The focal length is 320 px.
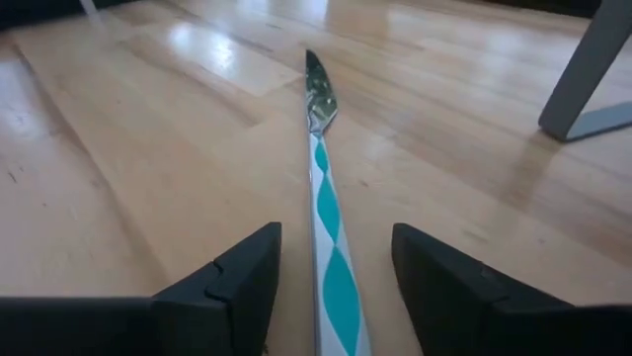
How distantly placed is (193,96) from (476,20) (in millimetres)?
236

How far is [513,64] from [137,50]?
0.857ft

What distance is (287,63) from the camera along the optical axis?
212mm

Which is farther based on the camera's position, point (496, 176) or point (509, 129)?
point (509, 129)

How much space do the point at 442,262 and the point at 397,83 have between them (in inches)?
5.38

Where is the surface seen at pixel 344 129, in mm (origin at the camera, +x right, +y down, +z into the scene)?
(15, -25, 156)

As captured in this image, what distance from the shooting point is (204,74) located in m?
0.205

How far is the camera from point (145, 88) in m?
0.194

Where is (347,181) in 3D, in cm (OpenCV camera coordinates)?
(1.4, 0.1, 12.9)

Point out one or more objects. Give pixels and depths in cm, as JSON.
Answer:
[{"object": "stand", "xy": [592, 69], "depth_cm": 12.5}]

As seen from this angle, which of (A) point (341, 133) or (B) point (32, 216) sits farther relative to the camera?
(A) point (341, 133)

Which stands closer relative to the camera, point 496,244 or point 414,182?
point 496,244

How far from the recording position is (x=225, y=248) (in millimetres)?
97

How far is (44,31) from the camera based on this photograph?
0.280 metres

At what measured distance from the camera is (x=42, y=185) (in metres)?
0.121

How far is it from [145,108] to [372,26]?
0.605 ft

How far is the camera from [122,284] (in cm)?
8.9

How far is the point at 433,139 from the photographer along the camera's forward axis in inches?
5.76
